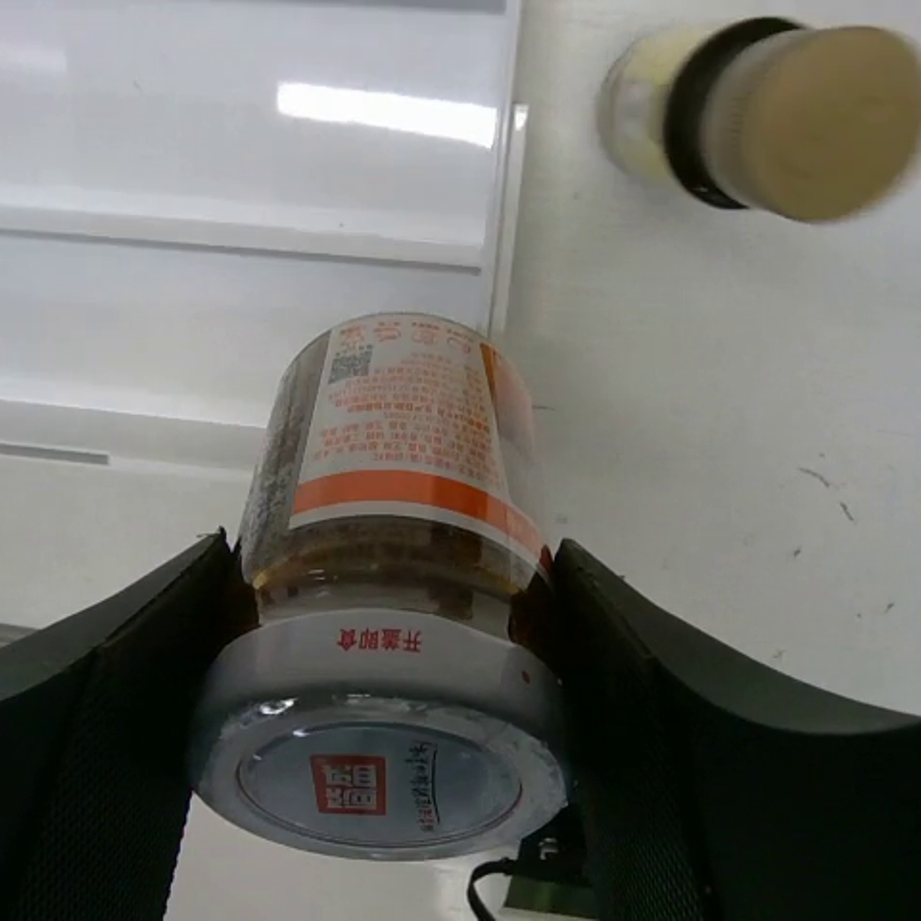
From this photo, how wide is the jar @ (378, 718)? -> approx. 1.9 inches
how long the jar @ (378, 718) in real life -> approx. 4.2 inches
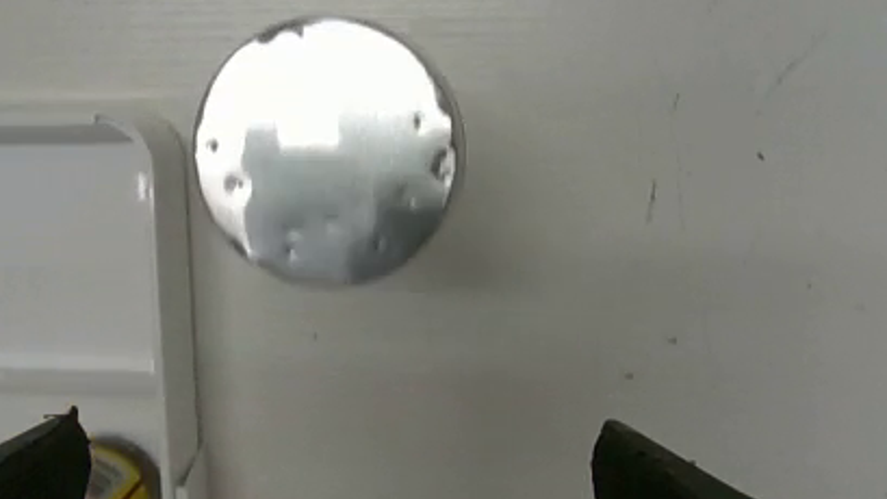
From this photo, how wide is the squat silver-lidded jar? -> approx. 2.2 inches
